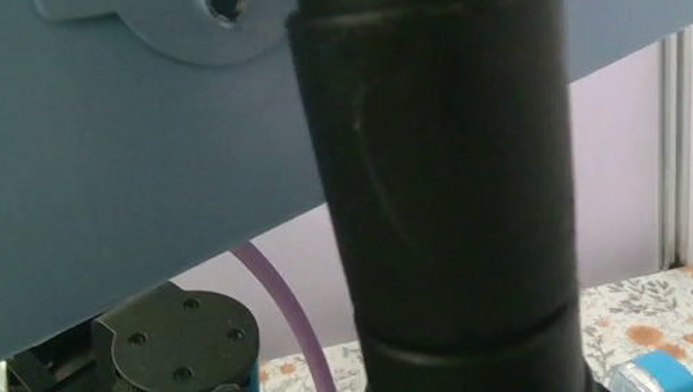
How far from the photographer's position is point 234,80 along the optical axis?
79 mm

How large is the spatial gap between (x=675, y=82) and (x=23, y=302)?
0.843 m

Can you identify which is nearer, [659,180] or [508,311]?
[508,311]

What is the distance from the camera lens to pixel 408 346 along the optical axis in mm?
57

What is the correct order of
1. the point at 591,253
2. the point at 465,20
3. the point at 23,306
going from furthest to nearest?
the point at 591,253 > the point at 23,306 > the point at 465,20

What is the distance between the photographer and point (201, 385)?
0.756ft

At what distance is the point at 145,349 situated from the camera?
243mm

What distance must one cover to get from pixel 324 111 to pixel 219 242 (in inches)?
1.39

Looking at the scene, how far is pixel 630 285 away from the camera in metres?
0.791

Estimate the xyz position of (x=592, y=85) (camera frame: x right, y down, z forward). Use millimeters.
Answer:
(322, -145, 764)

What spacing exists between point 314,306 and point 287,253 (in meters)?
0.090

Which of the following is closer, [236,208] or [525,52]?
[525,52]

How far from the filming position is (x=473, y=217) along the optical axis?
2.01 inches

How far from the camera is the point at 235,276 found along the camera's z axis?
833 millimetres

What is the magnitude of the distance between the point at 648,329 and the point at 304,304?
453mm

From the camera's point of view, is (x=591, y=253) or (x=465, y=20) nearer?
(x=465, y=20)

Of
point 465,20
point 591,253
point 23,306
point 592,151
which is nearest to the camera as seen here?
point 465,20

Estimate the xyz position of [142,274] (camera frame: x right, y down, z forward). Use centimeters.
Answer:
(-2.6, 1.0, 7.9)

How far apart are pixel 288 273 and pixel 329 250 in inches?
2.56

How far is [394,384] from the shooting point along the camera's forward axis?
0.196 ft

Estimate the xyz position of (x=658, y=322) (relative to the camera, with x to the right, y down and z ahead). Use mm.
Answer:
(386, 156, 709)

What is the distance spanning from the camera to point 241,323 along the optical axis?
258mm

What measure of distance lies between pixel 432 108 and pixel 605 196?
0.854m
